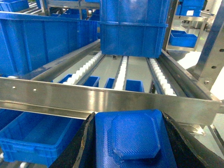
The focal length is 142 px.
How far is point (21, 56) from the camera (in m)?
0.398
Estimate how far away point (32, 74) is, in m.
0.398
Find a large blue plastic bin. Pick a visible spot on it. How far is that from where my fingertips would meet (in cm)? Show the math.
Where the fingertips would meet: pixel (127, 119), depth ≈ 10.0 cm
Large blue plastic bin: pixel (131, 28), depth ≈ 70.2 cm
Forward = object depth − fingertip depth = 70.2 − 10.0 = 60.2 cm
Right of the fingertips ≈ 7.5 cm
Down from the fingertips ≈ -32.0 cm
Total distance = √(forward² + right² + down²) = √(60.2² + 7.5² + (-32.0)²) = 68.6 cm
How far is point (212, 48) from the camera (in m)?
0.368
